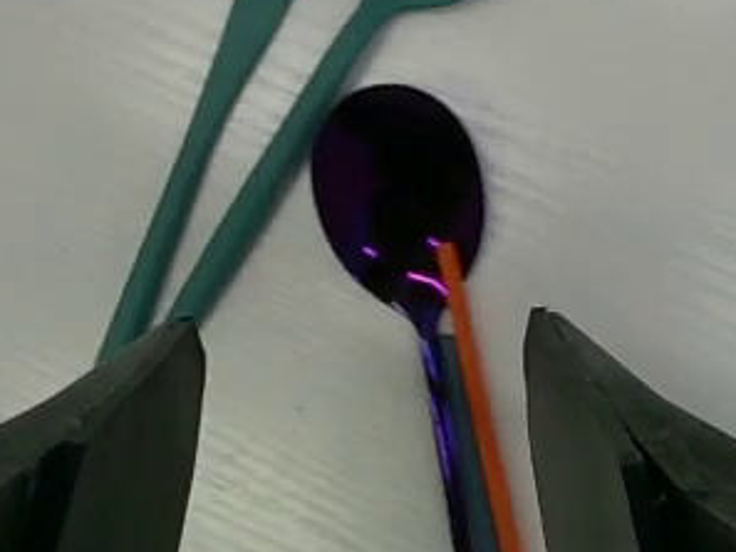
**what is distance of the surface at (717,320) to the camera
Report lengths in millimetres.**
221 mm.

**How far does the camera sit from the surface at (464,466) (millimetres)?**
230 mm.

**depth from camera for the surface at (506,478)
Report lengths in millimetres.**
231 mm.

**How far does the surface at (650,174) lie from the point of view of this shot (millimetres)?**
222 mm.

